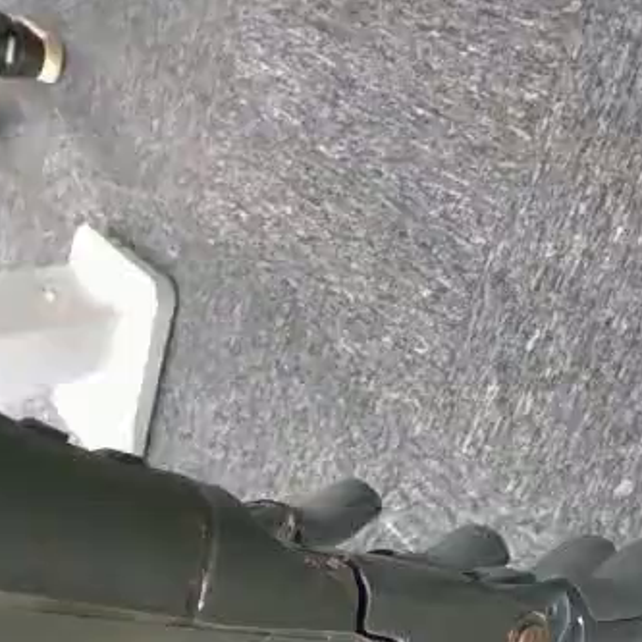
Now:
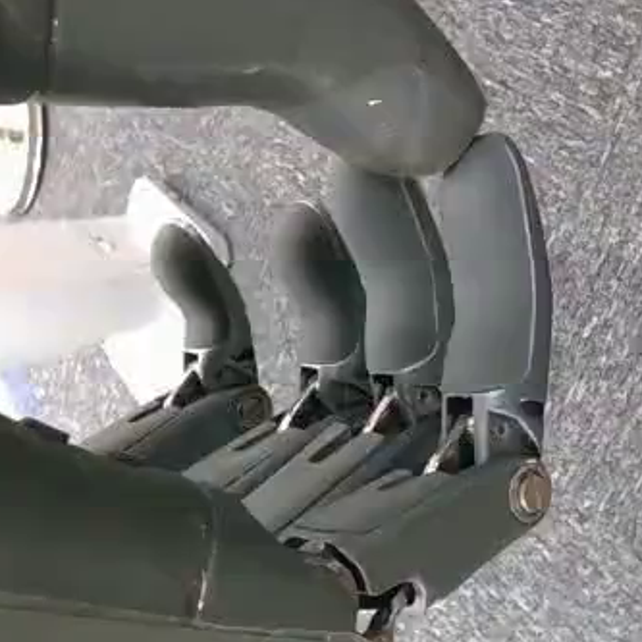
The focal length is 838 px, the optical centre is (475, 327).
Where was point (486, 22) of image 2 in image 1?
[415, 53]
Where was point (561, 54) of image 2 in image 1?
[489, 80]
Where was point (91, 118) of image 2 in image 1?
[29, 170]
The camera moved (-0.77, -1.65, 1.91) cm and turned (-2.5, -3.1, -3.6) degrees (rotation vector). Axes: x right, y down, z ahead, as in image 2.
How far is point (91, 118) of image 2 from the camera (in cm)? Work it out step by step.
Same point in image 1: (29, 170)
Lens distortion: small
Without the rotation = (29, 170) rotated by (2.5, 3.1, 3.6) degrees = (93, 111)
Shift in y = 111 - 118 = -7 px, too small to triangulate
Estimated depth ≈ 134.4 cm
